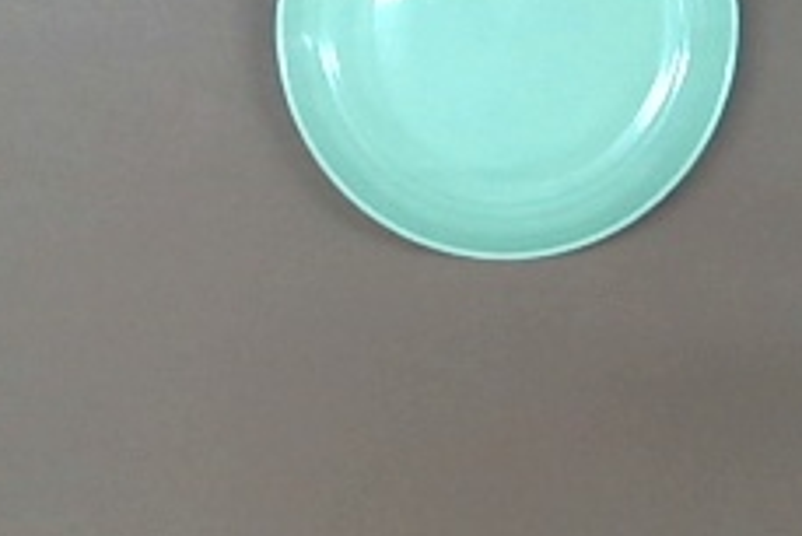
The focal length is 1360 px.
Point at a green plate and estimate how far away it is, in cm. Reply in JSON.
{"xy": [506, 8], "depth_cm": 60.7}
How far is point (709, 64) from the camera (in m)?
0.590
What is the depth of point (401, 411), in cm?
64.0
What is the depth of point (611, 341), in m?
0.631
